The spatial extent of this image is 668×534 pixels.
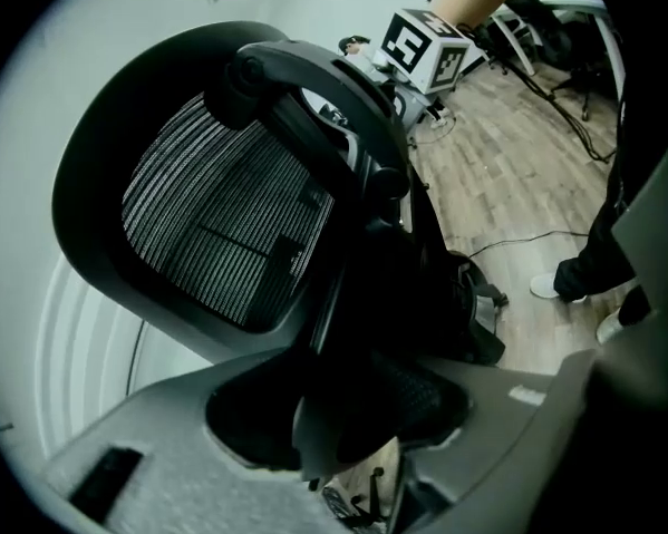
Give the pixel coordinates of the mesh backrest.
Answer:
(221, 234)

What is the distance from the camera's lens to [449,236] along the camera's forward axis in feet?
3.575

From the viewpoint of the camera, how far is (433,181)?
1439mm

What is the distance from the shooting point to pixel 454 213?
1.119m

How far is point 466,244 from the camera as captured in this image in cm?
95.5
